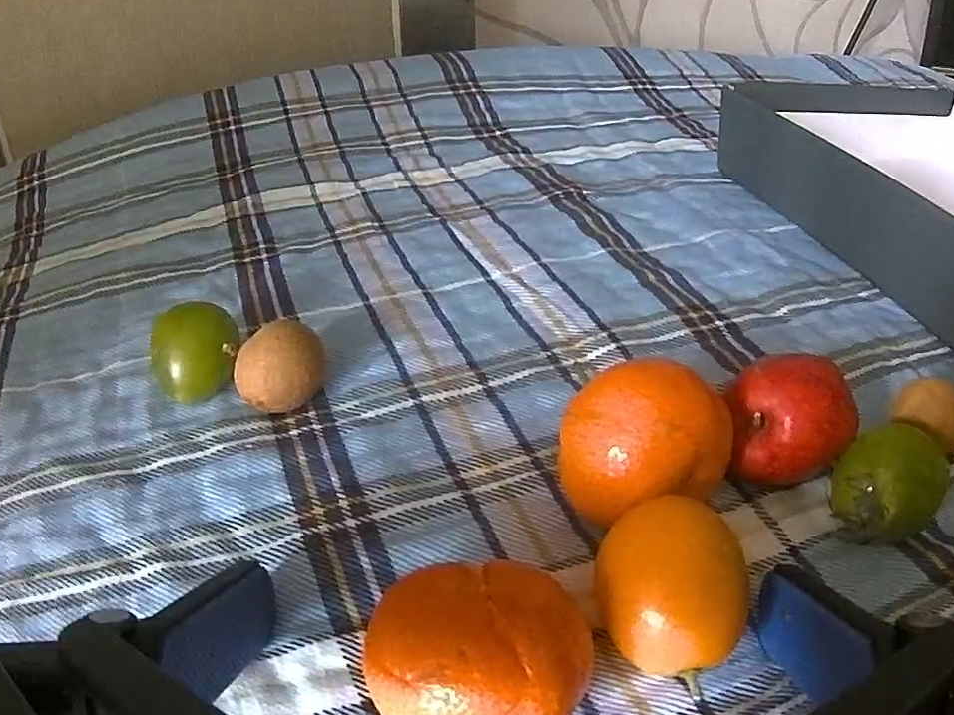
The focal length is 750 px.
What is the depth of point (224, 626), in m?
0.121
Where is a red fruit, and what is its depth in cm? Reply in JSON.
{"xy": [793, 406], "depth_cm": 16.0}
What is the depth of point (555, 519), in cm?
16.9
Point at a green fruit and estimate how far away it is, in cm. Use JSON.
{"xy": [887, 482], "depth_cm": 15.3}
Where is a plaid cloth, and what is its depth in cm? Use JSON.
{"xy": [488, 230], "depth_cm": 27.4}
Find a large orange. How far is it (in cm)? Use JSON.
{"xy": [644, 428], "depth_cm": 14.9}
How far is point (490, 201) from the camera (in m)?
0.293
